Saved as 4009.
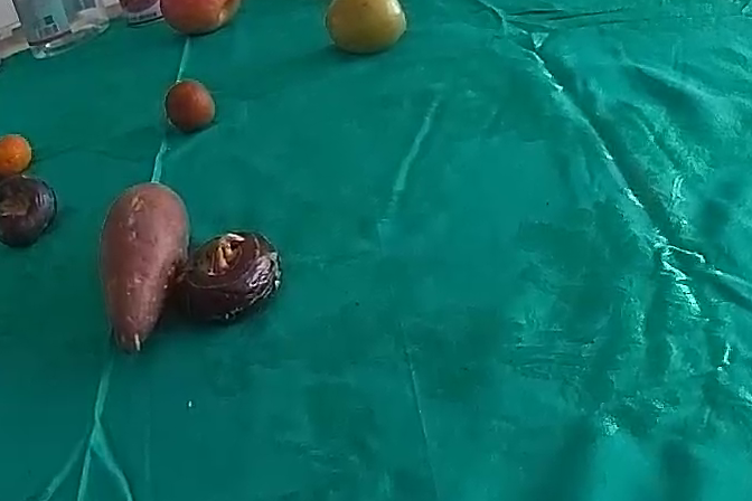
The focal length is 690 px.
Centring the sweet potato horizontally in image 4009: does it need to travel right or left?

right

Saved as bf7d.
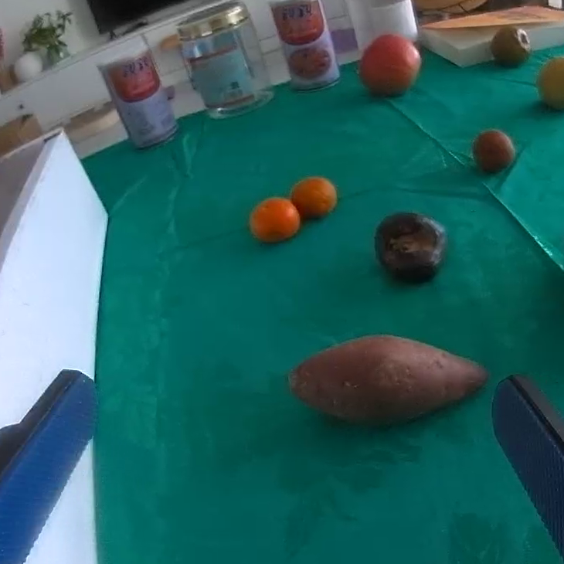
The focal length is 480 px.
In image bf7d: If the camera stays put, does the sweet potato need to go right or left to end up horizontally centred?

left

